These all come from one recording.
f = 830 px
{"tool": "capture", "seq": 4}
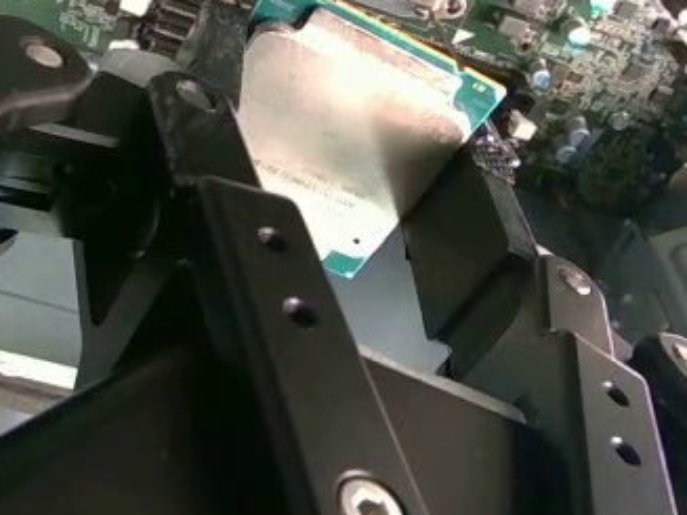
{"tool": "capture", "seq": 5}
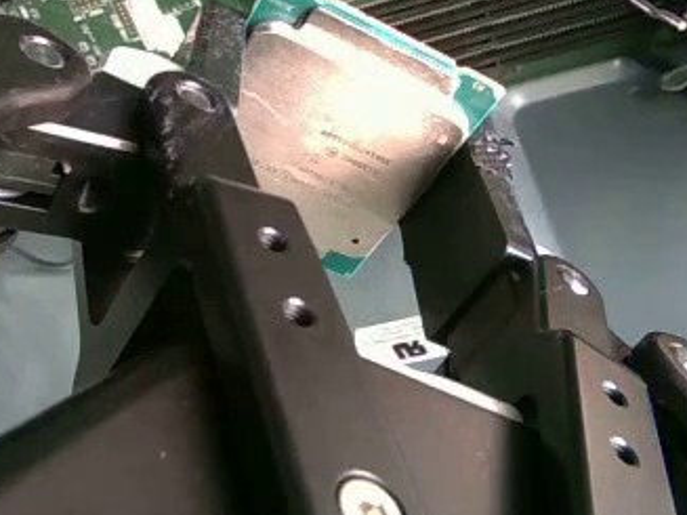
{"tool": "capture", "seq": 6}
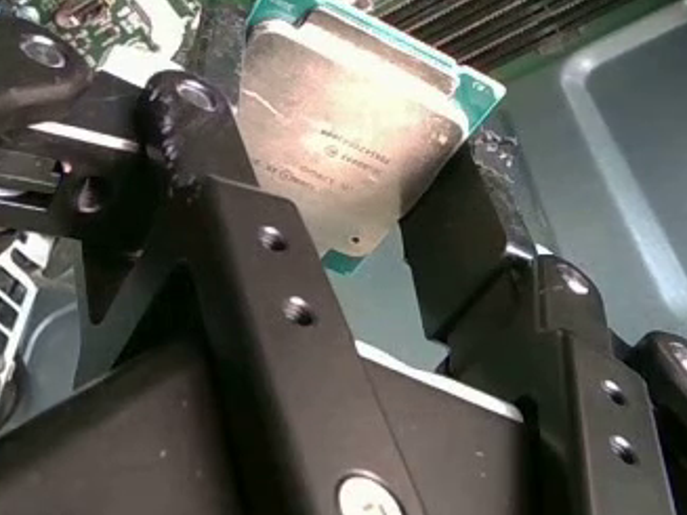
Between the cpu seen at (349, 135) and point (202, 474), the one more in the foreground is point (202, 474).
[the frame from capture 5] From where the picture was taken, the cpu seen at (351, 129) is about 5.6 inches away.
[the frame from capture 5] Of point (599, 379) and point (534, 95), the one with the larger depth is point (534, 95).
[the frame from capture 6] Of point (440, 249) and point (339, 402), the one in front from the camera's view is point (339, 402).
